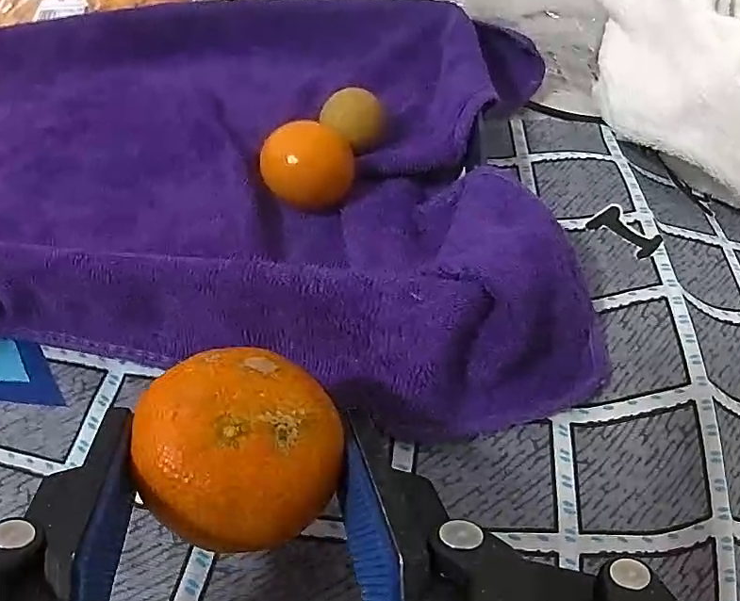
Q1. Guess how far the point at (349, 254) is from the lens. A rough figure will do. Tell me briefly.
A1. Close to 186 mm.

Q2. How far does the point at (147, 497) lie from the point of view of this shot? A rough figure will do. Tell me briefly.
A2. 97 mm.

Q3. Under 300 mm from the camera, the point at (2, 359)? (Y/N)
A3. Y.

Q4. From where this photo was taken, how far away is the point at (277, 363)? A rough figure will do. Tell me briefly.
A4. 113 mm.

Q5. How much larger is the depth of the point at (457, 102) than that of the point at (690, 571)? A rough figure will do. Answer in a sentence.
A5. The point at (457, 102) sits 91 mm further back.

